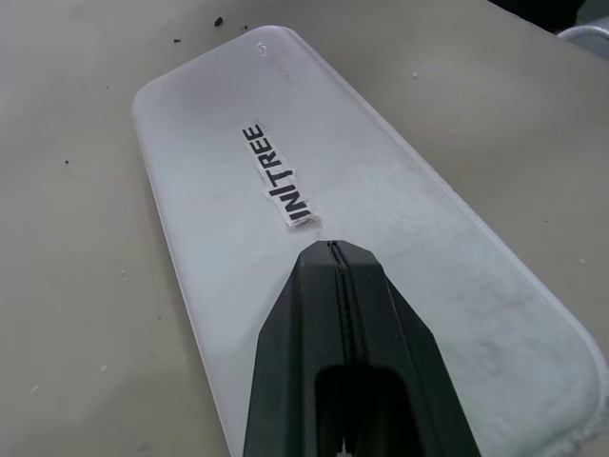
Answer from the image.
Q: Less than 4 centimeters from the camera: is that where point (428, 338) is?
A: No
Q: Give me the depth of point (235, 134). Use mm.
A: It's 135 millimeters away.
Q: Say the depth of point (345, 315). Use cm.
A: I'd estimate 6.5 centimeters.
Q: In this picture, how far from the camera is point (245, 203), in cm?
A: Its depth is about 11.9 centimeters.
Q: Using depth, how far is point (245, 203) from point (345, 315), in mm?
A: About 65 millimeters apart.
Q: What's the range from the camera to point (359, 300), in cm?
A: About 6.8 centimeters from the camera.
